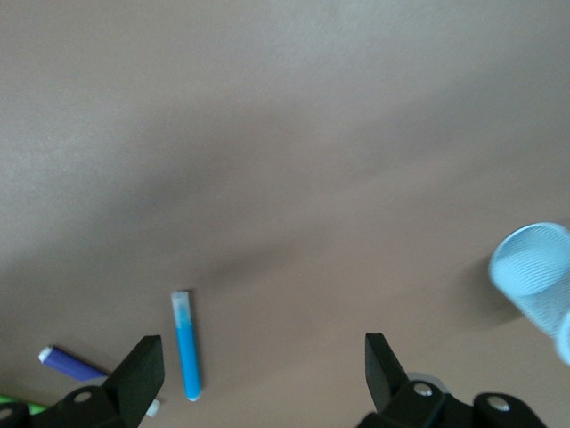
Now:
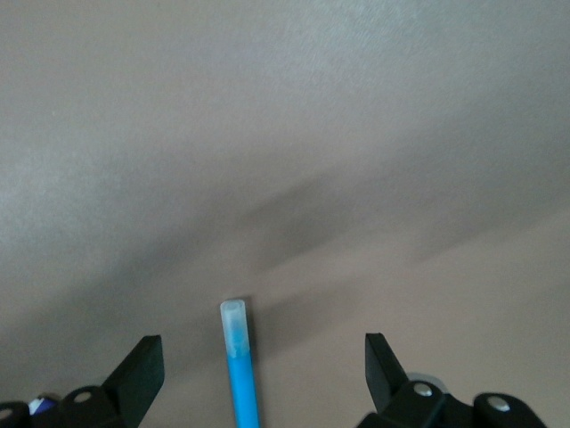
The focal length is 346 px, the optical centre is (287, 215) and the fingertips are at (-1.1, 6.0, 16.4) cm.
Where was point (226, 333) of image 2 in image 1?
[175, 312]
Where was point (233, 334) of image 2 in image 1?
[179, 313]
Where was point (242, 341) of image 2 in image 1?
[185, 317]
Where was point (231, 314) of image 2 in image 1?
[178, 301]
